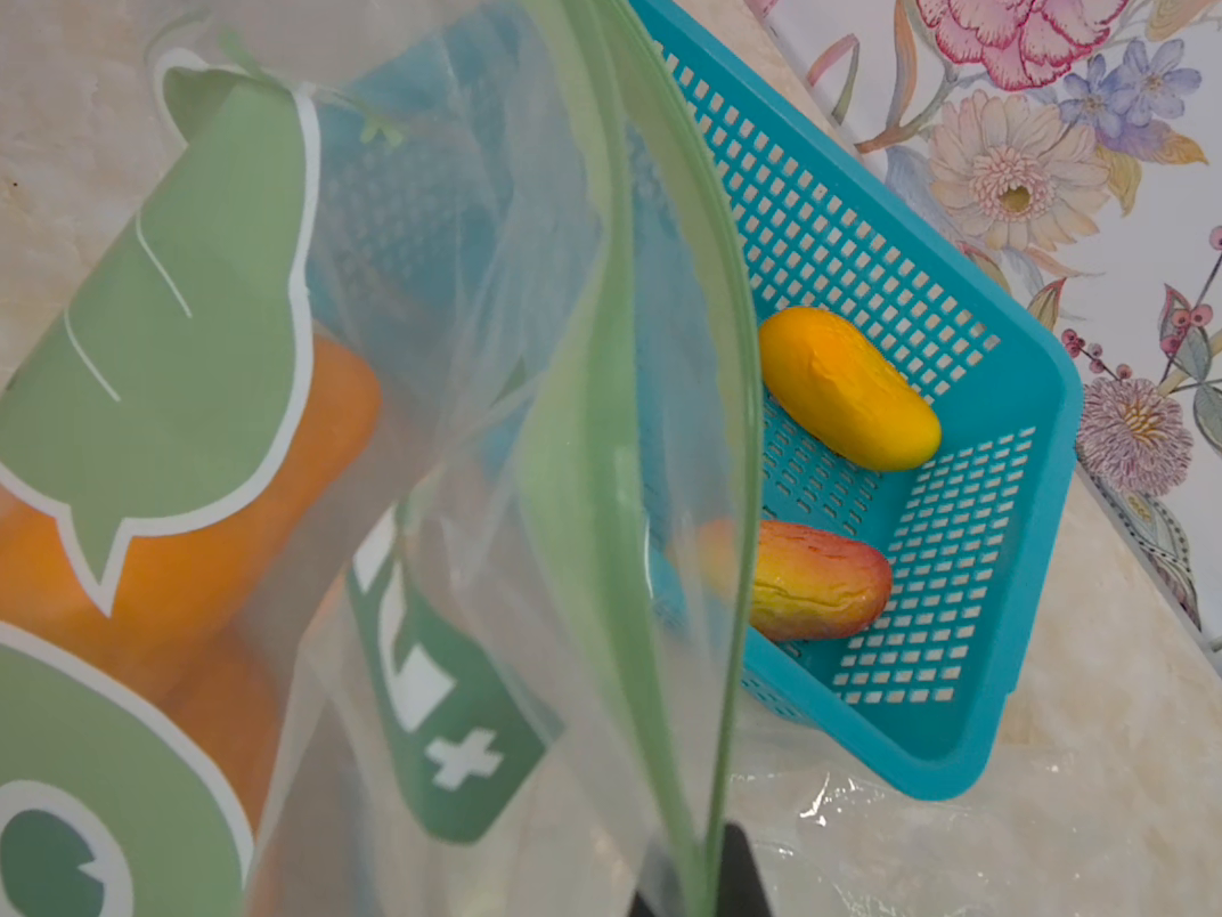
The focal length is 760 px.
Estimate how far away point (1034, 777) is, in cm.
43.4
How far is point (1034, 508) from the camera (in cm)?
37.0
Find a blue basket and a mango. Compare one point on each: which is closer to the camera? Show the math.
Blue basket: pixel (902, 692), depth ≈ 34.5 cm
Mango: pixel (833, 383), depth ≈ 42.5 cm
Comparison: 34.5 < 42.5
Answer: blue basket
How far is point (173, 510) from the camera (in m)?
0.142
